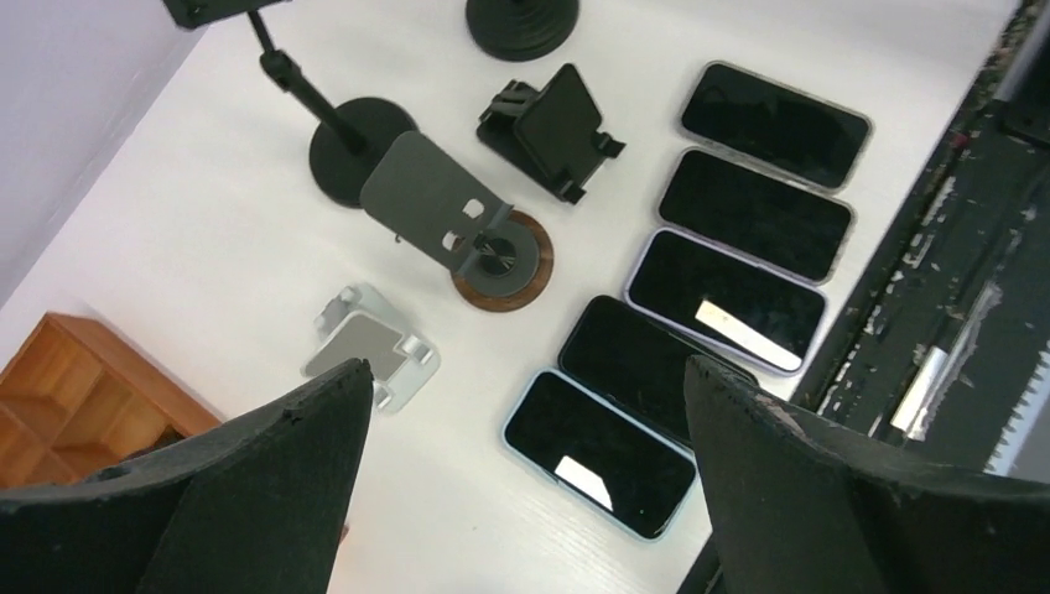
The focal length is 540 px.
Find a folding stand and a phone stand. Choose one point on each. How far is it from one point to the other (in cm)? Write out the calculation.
Folding stand: at (365, 333), depth ≈ 39.9 cm
Phone stand: at (538, 129), depth ≈ 40.6 cm
Difference in the image plane ≈ 20.1 cm
Depth difference = 40.6 − 39.9 = 0.7 cm
Total distance = √(difference in the image plane² + depth difference²) = √(20.1² + 0.7²) = 20.1 cm
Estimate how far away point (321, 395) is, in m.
0.112
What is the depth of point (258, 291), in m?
0.511
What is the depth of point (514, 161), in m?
0.484
